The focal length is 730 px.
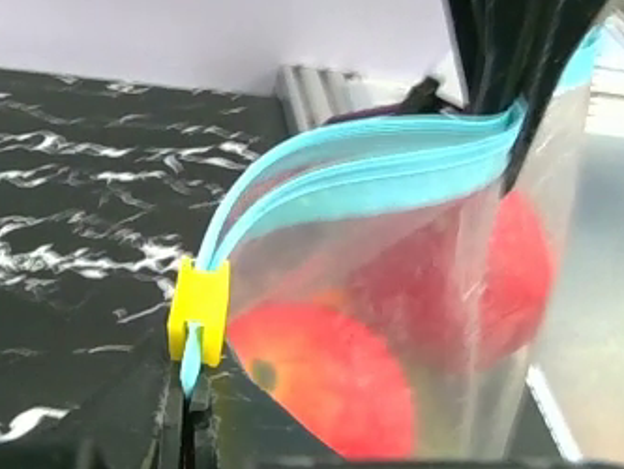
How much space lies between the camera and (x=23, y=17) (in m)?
0.69

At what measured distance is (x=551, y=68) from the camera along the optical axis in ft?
0.66

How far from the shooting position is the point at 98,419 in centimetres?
8.7

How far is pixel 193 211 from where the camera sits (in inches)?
22.61

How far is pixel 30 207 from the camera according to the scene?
1.731ft

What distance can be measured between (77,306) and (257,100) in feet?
1.10

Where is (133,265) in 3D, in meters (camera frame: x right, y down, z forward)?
(-0.127, 0.022, 0.511)

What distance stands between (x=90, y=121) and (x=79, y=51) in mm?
135

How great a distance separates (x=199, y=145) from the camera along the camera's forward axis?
645 millimetres

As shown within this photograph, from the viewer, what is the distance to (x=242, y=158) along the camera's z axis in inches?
25.45

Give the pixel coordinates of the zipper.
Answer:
(388, 171)

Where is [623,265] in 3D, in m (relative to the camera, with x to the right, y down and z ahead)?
(0.264, 0.027, 0.669)

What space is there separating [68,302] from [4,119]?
0.22 meters

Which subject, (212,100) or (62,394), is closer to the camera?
(62,394)

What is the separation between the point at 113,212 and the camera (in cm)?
54.7

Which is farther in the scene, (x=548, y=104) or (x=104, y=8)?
(x=104, y=8)

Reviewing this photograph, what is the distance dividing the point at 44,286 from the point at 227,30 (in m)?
0.38

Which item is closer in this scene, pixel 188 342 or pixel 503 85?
pixel 188 342
